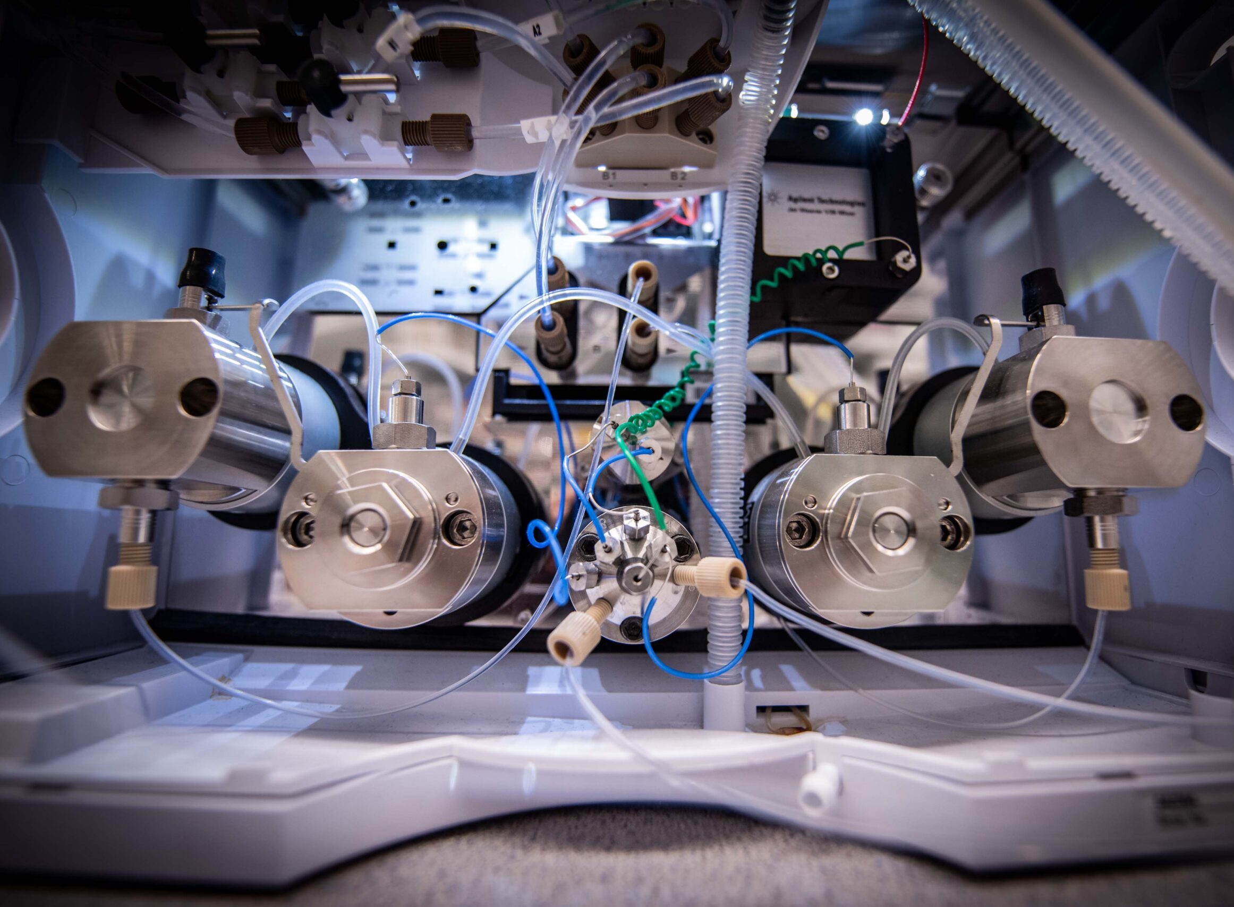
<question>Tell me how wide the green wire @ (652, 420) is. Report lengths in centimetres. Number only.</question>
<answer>0.7</answer>
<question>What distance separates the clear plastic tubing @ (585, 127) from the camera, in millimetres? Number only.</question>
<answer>165</answer>
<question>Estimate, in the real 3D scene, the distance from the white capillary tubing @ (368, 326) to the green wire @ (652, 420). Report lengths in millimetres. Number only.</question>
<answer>83</answer>
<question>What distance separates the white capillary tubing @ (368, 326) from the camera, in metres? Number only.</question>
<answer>0.166</answer>
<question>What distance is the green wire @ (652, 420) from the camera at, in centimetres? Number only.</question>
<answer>16.8</answer>
